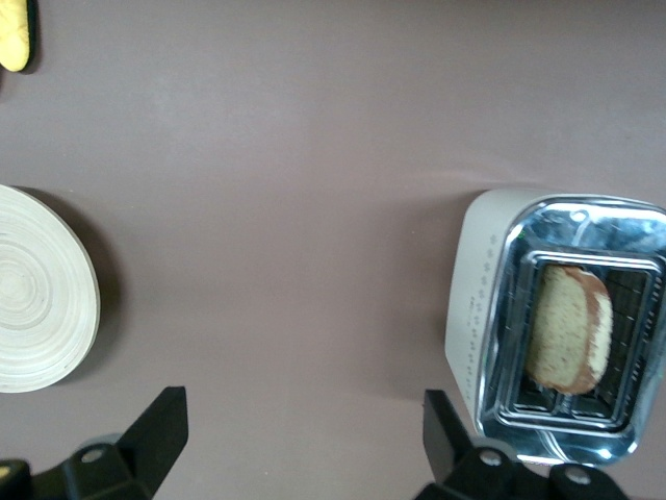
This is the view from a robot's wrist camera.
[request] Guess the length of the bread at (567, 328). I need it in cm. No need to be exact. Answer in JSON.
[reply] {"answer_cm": 10}
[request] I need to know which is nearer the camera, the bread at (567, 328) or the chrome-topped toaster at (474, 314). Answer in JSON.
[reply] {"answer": "bread"}
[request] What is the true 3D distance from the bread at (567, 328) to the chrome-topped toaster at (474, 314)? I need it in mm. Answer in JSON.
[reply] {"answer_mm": 90}
